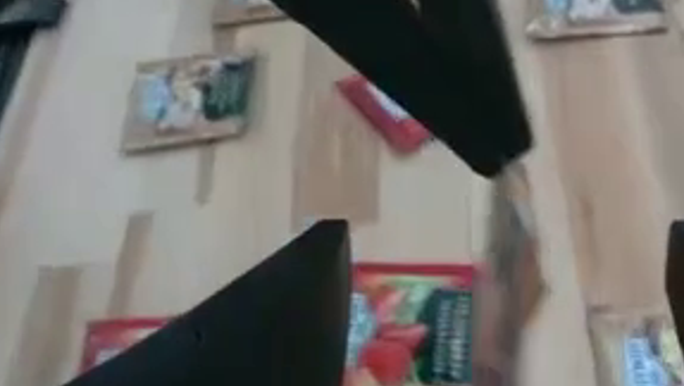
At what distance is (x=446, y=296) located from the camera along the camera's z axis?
1.123 ft

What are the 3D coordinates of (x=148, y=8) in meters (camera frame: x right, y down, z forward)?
(-0.124, -0.121, 0.514)

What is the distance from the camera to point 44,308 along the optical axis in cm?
40.4

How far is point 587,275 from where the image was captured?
33.4cm

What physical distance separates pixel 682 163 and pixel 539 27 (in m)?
0.113

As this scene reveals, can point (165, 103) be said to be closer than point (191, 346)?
No

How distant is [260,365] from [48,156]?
0.422 meters

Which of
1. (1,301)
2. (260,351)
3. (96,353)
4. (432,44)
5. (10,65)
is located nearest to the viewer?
(260,351)

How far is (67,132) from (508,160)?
39.9 cm

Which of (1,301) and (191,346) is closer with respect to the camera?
(191,346)

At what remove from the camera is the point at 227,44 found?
0.476m

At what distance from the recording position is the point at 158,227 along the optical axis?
0.412 m

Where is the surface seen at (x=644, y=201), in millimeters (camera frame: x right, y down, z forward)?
(139, 4, 344)

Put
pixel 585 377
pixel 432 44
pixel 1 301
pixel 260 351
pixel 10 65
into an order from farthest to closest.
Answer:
1. pixel 10 65
2. pixel 1 301
3. pixel 585 377
4. pixel 432 44
5. pixel 260 351

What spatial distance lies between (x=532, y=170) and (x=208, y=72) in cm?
20.2

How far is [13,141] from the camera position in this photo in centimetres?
47.5

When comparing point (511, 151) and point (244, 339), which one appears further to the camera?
point (511, 151)

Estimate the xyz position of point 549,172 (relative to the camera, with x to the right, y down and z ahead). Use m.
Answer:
(0.101, -0.010, 0.366)

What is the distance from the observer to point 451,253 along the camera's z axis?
35.8 centimetres

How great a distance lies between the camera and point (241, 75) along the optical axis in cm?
45.4

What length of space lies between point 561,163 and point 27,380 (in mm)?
268

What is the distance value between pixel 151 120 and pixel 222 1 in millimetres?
96

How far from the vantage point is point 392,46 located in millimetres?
110
